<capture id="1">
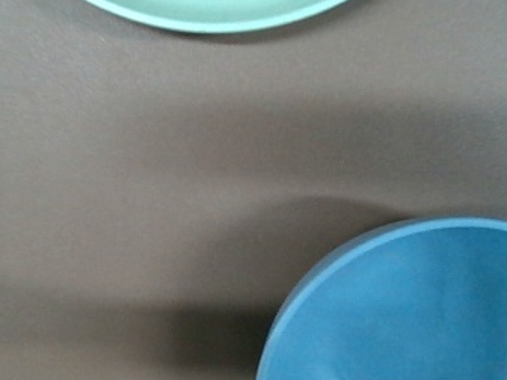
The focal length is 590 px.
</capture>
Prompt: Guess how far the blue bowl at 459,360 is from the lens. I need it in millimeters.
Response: 261 millimeters

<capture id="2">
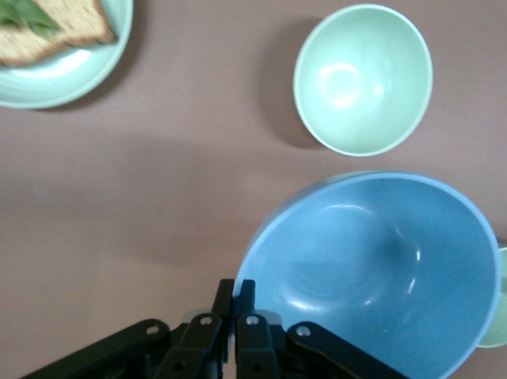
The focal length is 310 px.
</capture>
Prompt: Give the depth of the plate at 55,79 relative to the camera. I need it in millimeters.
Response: 292 millimeters

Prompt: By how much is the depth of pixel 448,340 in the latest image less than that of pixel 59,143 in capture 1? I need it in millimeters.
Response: 73 millimeters

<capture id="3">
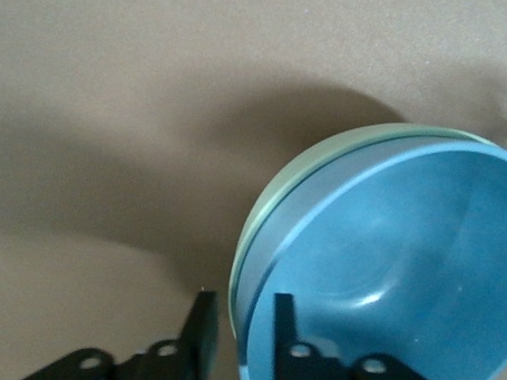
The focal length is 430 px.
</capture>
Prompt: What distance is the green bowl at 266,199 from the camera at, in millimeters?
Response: 148 millimeters

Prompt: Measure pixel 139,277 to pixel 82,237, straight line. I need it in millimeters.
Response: 34 millimeters

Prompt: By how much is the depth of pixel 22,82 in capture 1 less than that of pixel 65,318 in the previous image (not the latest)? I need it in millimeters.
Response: 117 millimeters

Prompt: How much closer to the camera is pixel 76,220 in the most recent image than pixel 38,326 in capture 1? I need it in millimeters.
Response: 50 millimeters

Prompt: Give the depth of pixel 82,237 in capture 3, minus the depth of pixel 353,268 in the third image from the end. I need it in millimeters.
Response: -45 millimeters

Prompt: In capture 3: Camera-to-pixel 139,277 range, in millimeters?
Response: 215 millimeters

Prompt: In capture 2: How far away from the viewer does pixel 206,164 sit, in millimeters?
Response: 334 millimeters

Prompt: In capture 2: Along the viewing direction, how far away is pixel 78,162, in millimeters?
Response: 316 millimeters

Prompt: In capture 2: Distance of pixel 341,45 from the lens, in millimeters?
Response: 308 millimeters

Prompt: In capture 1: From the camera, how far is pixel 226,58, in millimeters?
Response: 236 millimeters

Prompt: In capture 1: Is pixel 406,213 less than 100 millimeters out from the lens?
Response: no

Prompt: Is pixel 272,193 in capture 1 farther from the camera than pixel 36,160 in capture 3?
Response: yes

